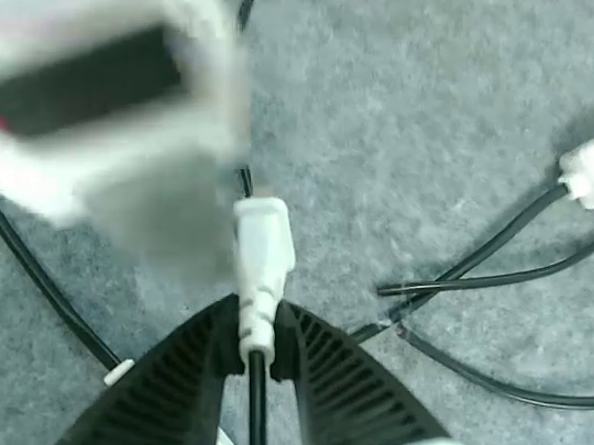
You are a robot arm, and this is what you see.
> Is pixel (529, 281) farther from the camera than pixel (132, 203), or is it the other way around?
Pixel (529, 281).
> Is pixel (552, 40) farther from the camera than pixel (157, 393), or is it the other way around?
Pixel (552, 40).
> Is pixel (130, 324) farther from the camera than pixel (398, 26), or is it the other way around?
Pixel (398, 26).
> Along the viewing direction, how far away is pixel (542, 206)? Answer in centimeters.
Around 22.2 cm.
> how far apart pixel (398, 26) and pixel (132, 203)
Answer in centimeters.
Around 17.3 cm.
> Give me the direct distance from pixel (130, 324) to pixel (529, 281). Answer in centimeters.
Around 16.8 cm.
